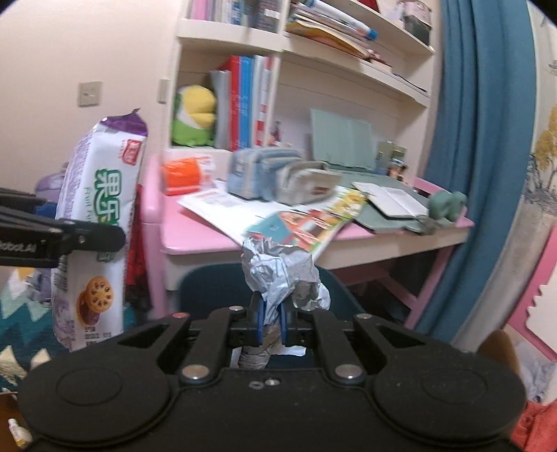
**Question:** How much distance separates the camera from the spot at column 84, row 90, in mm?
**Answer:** 569 millimeters

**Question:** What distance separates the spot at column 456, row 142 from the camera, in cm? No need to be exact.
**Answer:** 85 centimeters

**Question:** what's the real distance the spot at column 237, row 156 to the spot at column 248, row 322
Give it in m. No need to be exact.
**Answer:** 0.44 meters

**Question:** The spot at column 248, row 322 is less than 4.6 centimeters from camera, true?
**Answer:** No

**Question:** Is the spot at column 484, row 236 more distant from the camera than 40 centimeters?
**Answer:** Yes

